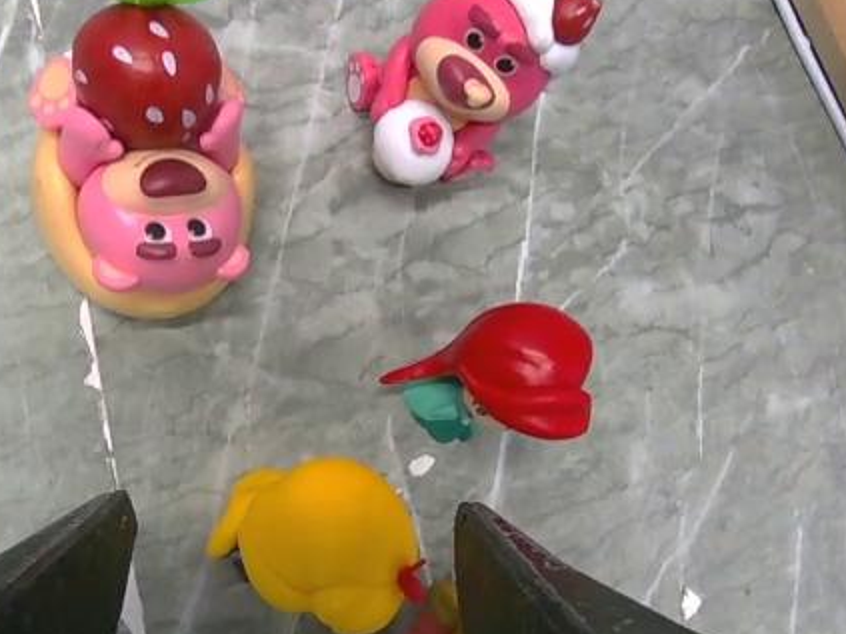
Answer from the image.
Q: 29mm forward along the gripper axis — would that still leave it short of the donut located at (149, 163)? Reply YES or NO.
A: YES
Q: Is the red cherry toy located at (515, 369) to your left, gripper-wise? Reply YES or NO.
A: NO
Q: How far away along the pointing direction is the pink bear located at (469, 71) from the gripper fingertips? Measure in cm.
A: ~10.7cm
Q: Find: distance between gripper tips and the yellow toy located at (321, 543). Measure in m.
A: ~0.012m
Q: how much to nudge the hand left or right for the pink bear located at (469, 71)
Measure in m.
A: Right by 0.041m
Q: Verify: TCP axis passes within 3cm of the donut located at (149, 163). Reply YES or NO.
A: NO
